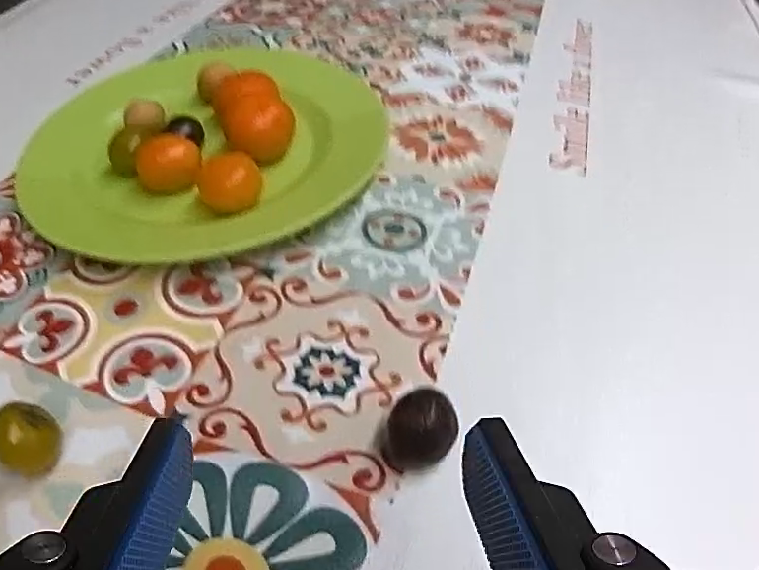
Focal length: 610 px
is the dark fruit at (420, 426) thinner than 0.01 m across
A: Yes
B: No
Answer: B
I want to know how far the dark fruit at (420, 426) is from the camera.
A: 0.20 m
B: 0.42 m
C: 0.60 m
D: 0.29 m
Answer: A
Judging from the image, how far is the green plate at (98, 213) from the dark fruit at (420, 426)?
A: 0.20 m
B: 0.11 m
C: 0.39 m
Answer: A
